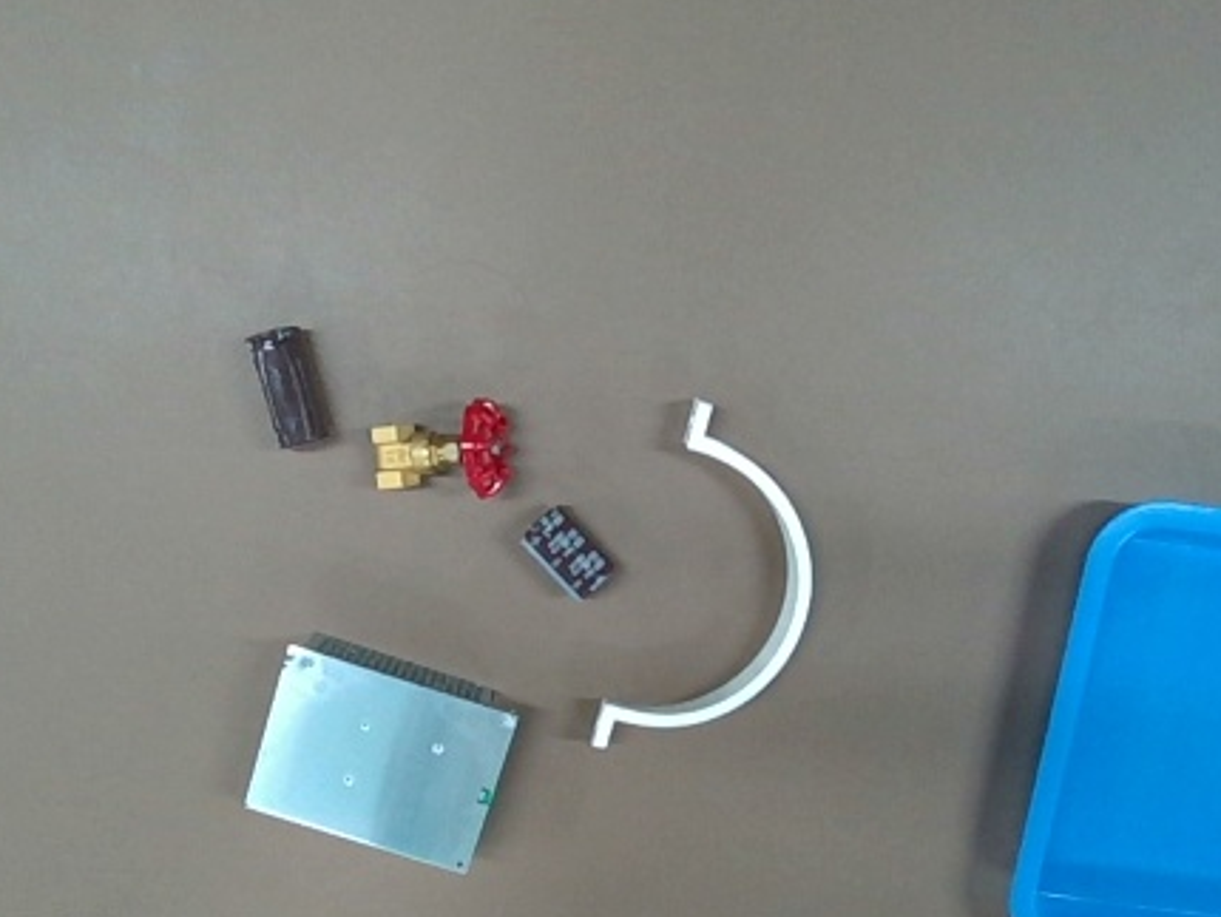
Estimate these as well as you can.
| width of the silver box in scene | 129 mm |
